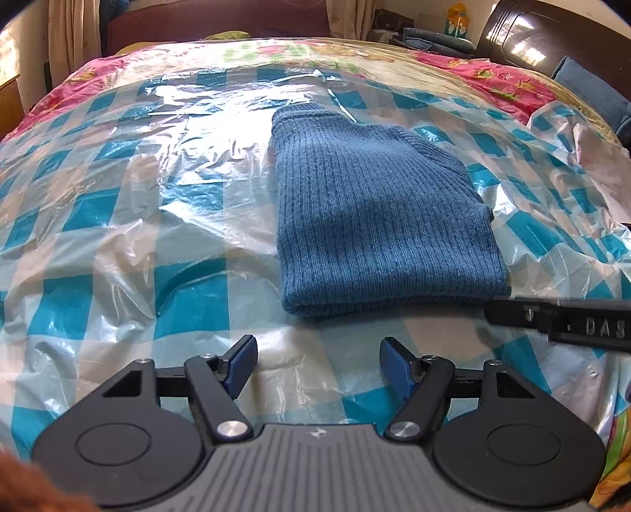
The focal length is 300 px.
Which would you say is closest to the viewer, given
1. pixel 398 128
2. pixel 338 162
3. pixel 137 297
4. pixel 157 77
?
pixel 137 297

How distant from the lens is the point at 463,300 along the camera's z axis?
185 millimetres

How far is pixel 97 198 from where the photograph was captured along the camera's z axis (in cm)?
22.1

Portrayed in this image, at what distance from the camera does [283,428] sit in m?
0.06

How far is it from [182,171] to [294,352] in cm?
21.3

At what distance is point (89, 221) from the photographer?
204 mm

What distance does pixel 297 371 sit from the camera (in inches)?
6.38

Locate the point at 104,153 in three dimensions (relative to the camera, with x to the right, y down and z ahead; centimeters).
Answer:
(-25.8, -14.6, 26.3)

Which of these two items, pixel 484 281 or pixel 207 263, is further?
pixel 207 263

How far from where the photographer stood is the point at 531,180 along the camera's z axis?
0.36 m

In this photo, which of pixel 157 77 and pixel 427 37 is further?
pixel 427 37

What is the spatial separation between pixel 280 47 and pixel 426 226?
83.9 centimetres

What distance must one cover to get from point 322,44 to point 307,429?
1.11 m

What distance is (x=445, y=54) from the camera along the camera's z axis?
1093 millimetres

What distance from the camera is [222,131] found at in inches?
12.68

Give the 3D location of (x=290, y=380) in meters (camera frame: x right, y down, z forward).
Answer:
(-0.016, 0.060, 0.158)

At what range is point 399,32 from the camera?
1452 millimetres

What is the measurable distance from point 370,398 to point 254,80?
0.52 m

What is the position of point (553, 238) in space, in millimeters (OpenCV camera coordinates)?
(232, -35, 218)

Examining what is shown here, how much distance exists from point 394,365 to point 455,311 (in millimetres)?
93

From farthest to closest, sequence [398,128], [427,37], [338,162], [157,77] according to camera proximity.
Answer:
1. [427,37]
2. [157,77]
3. [398,128]
4. [338,162]

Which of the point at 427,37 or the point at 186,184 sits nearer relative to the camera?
the point at 186,184

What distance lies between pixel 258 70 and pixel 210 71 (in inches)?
3.57
